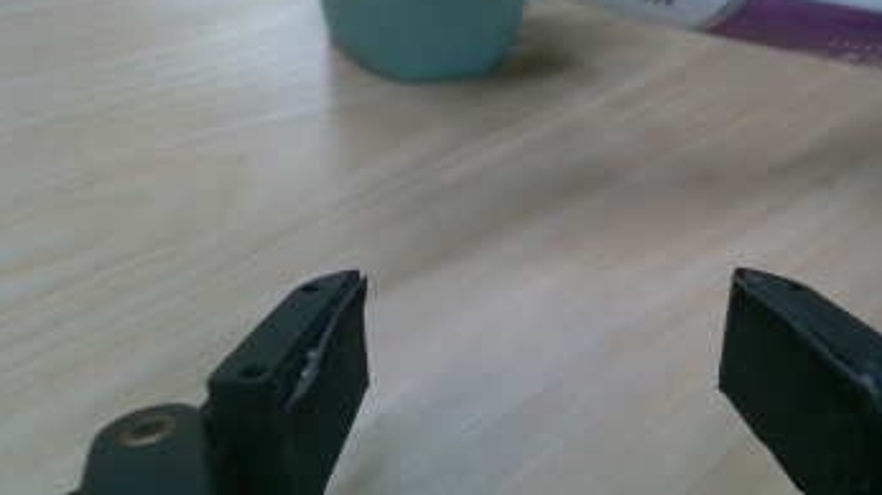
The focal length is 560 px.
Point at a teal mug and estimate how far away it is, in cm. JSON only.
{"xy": [421, 19], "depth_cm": 17.3}
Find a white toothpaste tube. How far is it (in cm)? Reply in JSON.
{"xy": [855, 14], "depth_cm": 14.7}
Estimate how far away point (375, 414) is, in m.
0.131
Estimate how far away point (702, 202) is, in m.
0.185
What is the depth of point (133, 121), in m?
0.169
